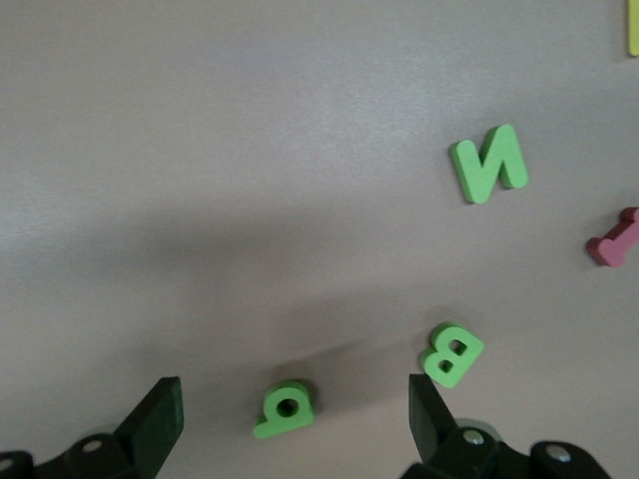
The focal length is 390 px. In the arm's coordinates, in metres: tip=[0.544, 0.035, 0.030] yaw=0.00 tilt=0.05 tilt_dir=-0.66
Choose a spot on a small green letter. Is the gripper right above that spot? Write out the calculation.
Small green letter: at (446, 361)
Going straight down, the gripper lands at: (297, 345)
Error right in the image: about 0.080 m
Error up in the image: about -0.012 m
Image right, in the arm's axes = (cos(yaw), sin(yaw)) = (cos(0.00), sin(0.00)) = (1.000, 0.000)
Image up, in the arm's axes = (-sin(yaw), cos(yaw)) = (0.000, 1.000)
Move = error right * image right + error up * image up = 0.080 * (1.000, 0.000) + (-0.012) * (0.000, 1.000) = (0.080, -0.012) m
Target = tip + move = (0.544, 0.035) + (0.080, -0.012) = (0.624, 0.023) m
Length of the move = sqrt(0.080^2 + (-0.012)^2) = 0.081 m
Lined up (within 0.02 m)? 0.081 >= 0.02, so no
